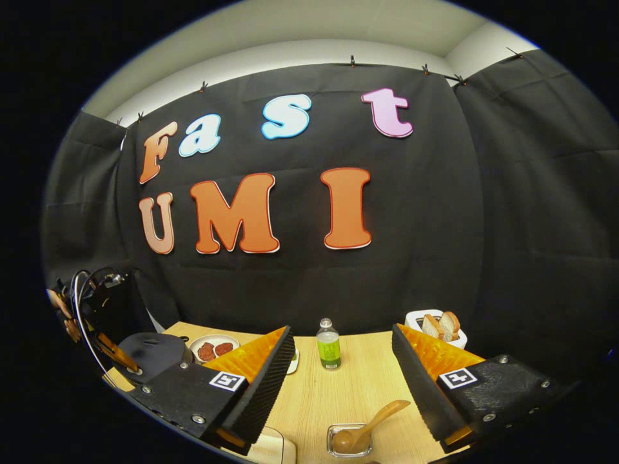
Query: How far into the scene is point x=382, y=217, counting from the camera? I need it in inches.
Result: 26.9
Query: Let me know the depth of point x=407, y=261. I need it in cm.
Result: 68.2
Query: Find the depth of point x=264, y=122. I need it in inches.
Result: 27.6
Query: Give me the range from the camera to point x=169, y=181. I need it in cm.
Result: 75.4
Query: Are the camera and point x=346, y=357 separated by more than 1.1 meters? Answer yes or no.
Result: No.
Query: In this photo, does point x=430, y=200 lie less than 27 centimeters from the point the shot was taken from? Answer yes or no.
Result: No.
